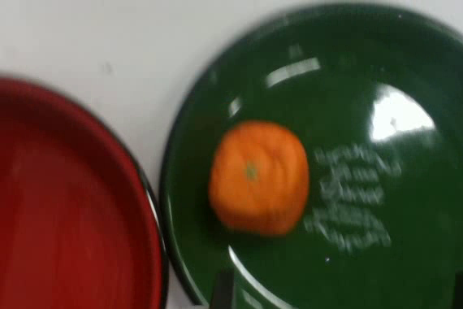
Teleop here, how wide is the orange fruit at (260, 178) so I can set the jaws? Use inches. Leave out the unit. 2.3
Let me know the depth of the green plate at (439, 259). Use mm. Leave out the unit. 304
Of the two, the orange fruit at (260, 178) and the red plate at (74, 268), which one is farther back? red plate
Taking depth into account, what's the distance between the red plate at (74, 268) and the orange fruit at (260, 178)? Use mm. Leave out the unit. 139
